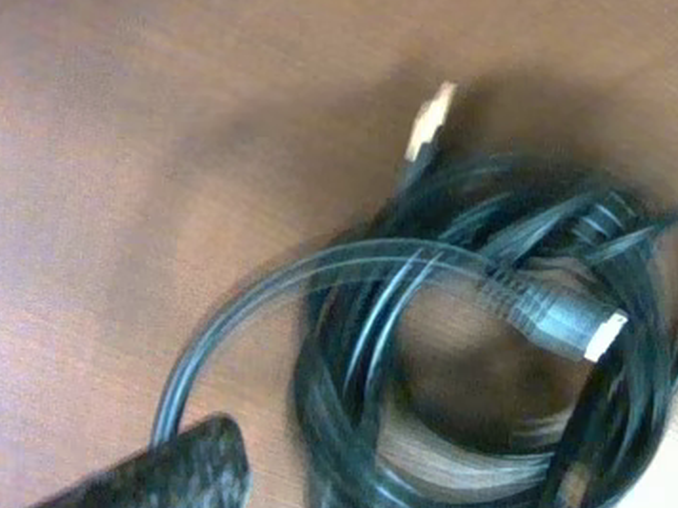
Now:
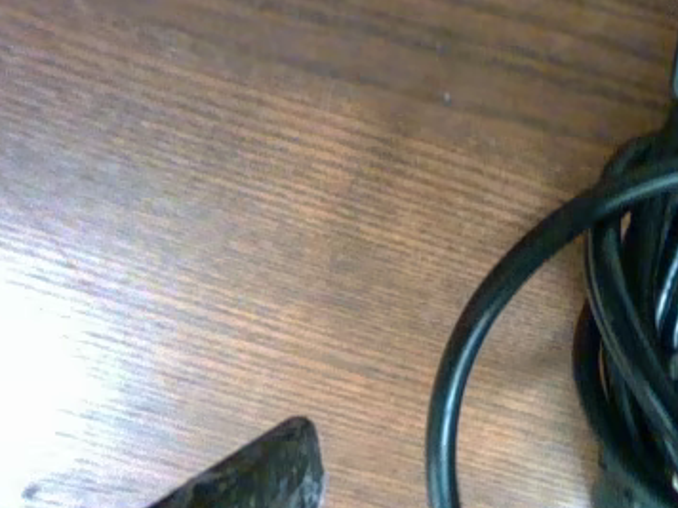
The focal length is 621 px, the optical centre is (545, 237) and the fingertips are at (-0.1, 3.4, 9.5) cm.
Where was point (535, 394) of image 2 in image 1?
[257, 405]
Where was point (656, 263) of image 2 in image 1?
[360, 317]
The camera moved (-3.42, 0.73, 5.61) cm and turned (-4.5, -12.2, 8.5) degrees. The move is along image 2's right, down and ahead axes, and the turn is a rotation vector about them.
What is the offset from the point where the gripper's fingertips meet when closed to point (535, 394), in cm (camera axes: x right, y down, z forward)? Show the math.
Match in image 1: (257, 405)
Lens distortion: small
Without the rotation = (257, 405) rotated by (4.5, 12.2, -8.5) degrees = (430, 372)
Parallax in x = 430 - 535 = -105 px
Pixels from centre = 430 - 545 = -115 px
Depth = (focal length · move right - pixels from centre · move ahead) / parallax = (621 · (-3.42) - (-115) · 5.61) / (-105) = (-2123.82 - (-645.15)) / (-105) = -1478.67 / (-105) = 14.1 cm
Right of the camera = (x - centre x) · depth / focal length = (535 - 545) · 14.1 / 621 = -0.2 cm
Down from the camera = (y - centre y) · depth / focal length = (394 - 237) · 14.1 / 621 = 3.6 cm
From the fingertips = (right, down, depth) - fingertips = (-0.2, 3.6, 14.1) - (-0.1, 3.4, 9.5) = (-0.1, 0.2, 4.6) cm
Between the fingers? no
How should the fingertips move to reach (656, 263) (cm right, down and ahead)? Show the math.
Match in image 1: (360, 317)
Lens distortion: small
Without the rotation = (360, 317) rotated by (4.5, 12.2, -8.5) degrees = (507, 281)
Parallax in x = 507 - 656 = -149 px
Pixels from centre = 507 - 545 = -38 px
Depth = (focal length · move right - pixels from centre · move ahead) / parallax = (621 · (-3.42) - (-38) · 5.61) / (-149) = (-2123.82 - (-213.18)) / (-149) = -1910.64 / (-149) = 12.8 cm
Right of the camera = (x - centre x) · depth / focal length = (656 - 545) · 12.8 / 621 = 2.3 cm
Down from the camera = (y - centre y) · depth / focal length = (263 - 237) · 12.8 / 621 = 0.5 cm
From the fingertips = (right, down, depth) - fingertips = (2.3, 0.5, 12.8) - (-0.1, 3.4, 9.5) = (2.4, -2.9, 3.3) cm
Between the fingers? no
